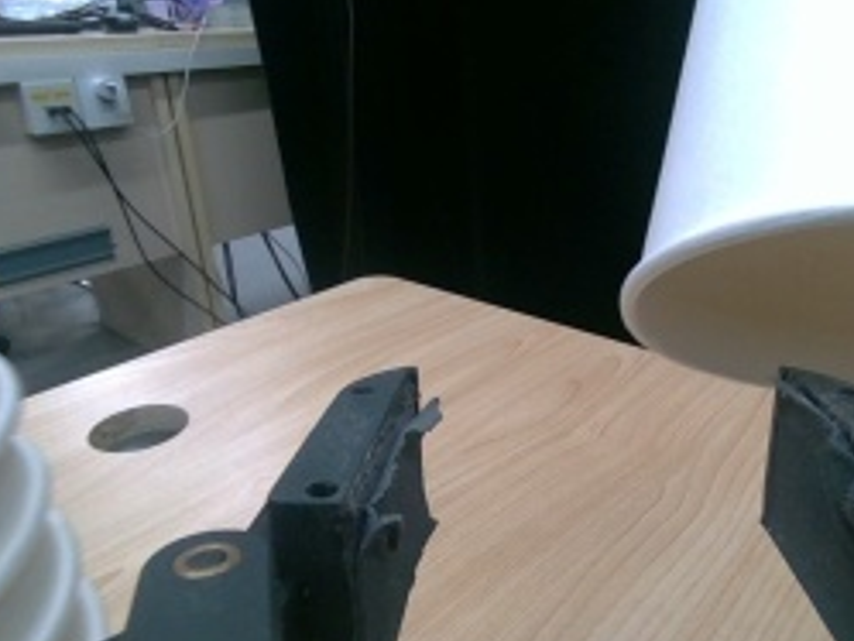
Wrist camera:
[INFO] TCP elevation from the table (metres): 0.15
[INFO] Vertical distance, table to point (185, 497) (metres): 0.00
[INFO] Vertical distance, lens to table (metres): 0.21
